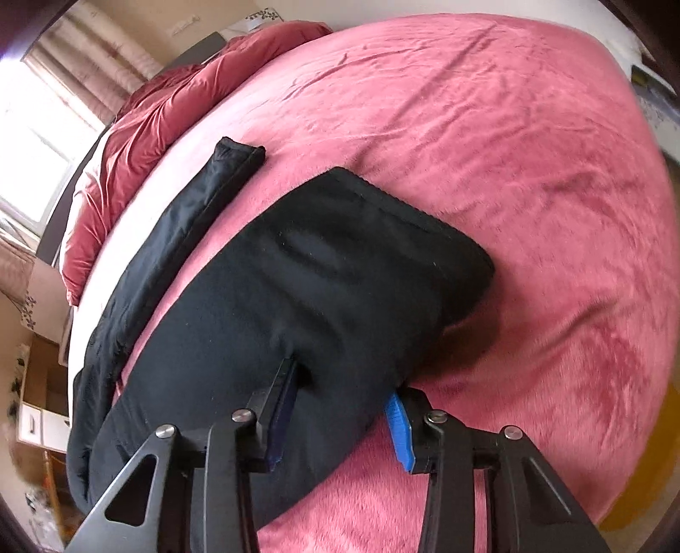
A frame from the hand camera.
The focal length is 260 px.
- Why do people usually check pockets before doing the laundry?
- To remove forgotten items like tissues or coins
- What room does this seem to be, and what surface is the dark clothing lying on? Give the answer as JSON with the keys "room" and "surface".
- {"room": "bedroom", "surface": "bed with a pink cover"}
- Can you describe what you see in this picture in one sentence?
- My two-jawed gripper is reaching toward a black garment, which looks like a pair of pants, lying on a bed with a fuzzy pink cover.
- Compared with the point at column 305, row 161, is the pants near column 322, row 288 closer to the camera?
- Yes
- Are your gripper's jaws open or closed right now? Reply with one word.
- Open
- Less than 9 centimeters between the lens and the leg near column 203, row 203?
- No
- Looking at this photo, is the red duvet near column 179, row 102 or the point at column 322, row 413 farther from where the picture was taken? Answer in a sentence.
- The red duvet near column 179, row 102 is further.
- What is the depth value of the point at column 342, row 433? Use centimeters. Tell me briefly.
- About 9.5 centimeters.
